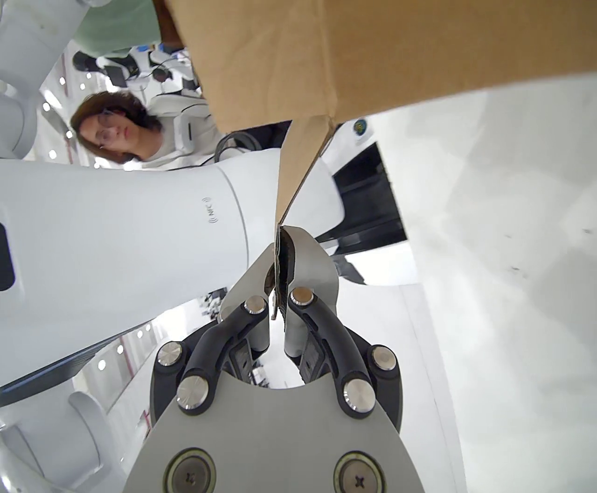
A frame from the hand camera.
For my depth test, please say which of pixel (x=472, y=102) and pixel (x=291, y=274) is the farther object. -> Farther: pixel (x=472, y=102)
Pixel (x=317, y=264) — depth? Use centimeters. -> Roughly 10.4 cm from the viewpoint.
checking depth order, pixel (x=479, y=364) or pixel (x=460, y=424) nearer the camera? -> It's pixel (x=479, y=364).
